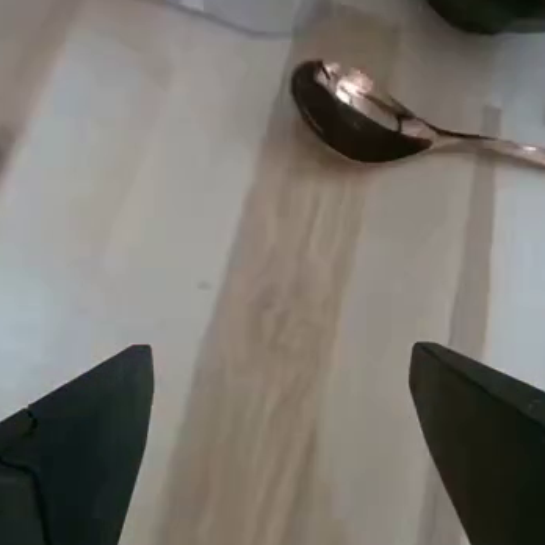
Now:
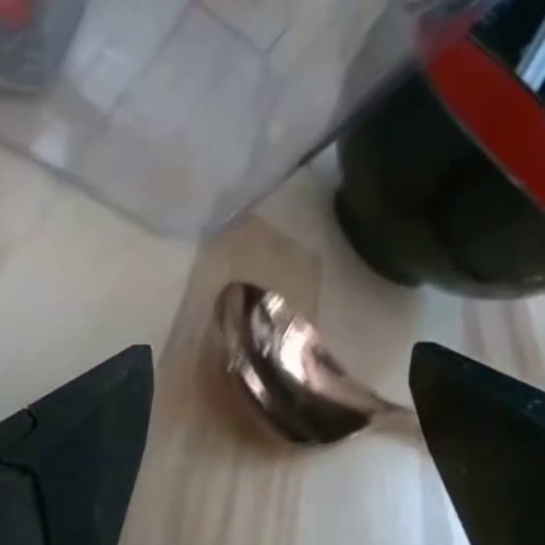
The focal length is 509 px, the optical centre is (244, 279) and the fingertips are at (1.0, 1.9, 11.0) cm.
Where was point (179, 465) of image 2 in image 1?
[283, 181]
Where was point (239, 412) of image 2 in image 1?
[320, 147]
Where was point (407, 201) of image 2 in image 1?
out of view
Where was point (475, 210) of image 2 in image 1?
out of view
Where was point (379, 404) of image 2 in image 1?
[439, 135]
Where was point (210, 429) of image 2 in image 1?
[301, 159]
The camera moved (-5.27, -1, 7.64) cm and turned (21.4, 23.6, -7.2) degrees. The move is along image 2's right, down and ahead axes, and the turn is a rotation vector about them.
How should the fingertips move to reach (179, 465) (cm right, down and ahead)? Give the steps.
In image 1: (283, 181)
Lens distortion: small
Corrected for the turn = (283, 181) rotated by (-21.4, -23.6, 7.2) degrees = (65, 367)
Parallax in x = 65 - 179 = -114 px
Pixels from centre = 65 - 244 = -179 px
Depth = (focal length * move right - pixels from centre * move ahead) / parallax = (509 * (-5.27) - (-179) * 7.64) / (-114) = (-2682.43 - (-1367.56)) / (-114) = -1314.87 / (-114) = 11.5 cm
Right of the camera = (x - centre x) * depth / focal length = (179 - 244) * 11.5 / 509 = -1.5 cm
Down from the camera = (y - centre y) * depth / focal length = (465 - 279) * 11.5 / 509 = 4.2 cm
From the fingertips = (right, down, depth) - fingertips = (-1.5, 4.2, 11.5) - (1.0, 1.9, 11.0) = (-2.5, 2.3, 0.5) cm
Would closing now pinch that exact spot? no
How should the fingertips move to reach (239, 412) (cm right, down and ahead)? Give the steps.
In image 1: (320, 147)
Lens distortion: small
Corrected for the turn = (320, 147) rotated by (-21.4, -23.6, 7.2) degrees = (109, 339)
Parallax in x = 109 - 239 = -130 px
Pixels from centre = 109 - 244 = -135 px
Depth = (focal length * move right - pixels from centre * move ahead) / parallax = (509 * (-5.27) - (-135) * 7.64) / (-130) = (-2682.43 - (-1031.4)) / (-130) = -1651.03 / (-130) = 12.7 cm
Right of the camera = (x - centre x) * depth / focal length = (239 - 244) * 12.7 / 509 = -0.1 cm
Down from the camera = (y - centre y) * depth / focal length = (412 - 279) * 12.7 / 509 = 3.3 cm
From the fingertips = (right, down, depth) - fingertips = (-0.1, 3.3, 12.7) - (1.0, 1.9, 11.0) = (-1.1, 1.4, 1.7) cm
Would closing now pinch that exact spot? no
